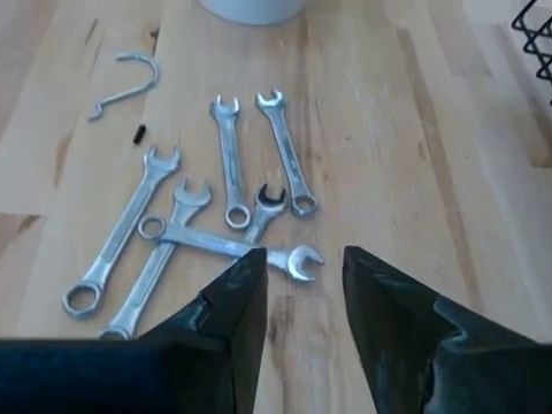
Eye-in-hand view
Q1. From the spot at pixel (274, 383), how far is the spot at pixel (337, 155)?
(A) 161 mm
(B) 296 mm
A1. (A) 161 mm

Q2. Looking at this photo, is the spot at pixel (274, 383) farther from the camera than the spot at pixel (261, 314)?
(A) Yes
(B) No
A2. (A) Yes

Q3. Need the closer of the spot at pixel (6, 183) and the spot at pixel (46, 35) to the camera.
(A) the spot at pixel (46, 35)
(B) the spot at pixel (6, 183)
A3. (B) the spot at pixel (6, 183)

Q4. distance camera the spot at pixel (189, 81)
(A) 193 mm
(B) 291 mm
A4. (B) 291 mm

